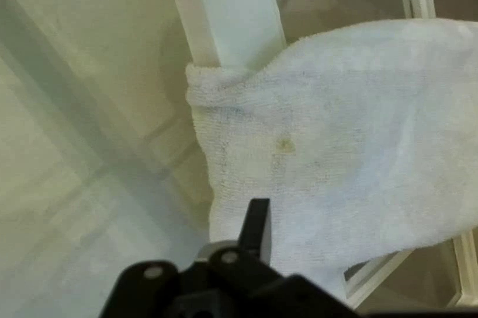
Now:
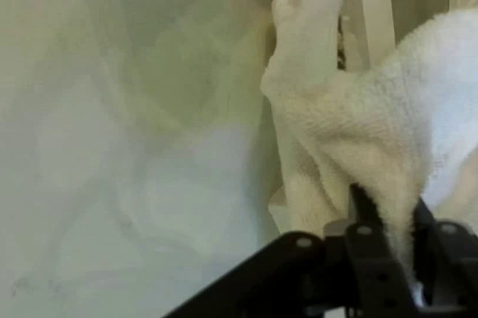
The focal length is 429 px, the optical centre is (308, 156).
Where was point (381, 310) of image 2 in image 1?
on the gripper
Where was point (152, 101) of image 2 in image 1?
out of view
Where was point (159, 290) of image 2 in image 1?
out of view
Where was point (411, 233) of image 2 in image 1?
on the gripper
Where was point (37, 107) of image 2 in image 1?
out of view
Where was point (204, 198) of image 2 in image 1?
out of view
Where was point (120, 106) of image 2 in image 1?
out of view
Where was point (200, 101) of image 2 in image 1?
out of view
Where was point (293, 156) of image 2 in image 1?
moved
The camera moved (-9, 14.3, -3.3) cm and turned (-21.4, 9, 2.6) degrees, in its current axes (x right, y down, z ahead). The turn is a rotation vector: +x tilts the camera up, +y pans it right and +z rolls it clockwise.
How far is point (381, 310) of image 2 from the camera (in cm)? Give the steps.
In image 1: it moves with the camera, so can't triangulate
Depth ≈ 8.7 cm
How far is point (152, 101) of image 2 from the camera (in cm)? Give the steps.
In image 1: out of view, so can't triangulate
Depth ≈ 31.4 cm
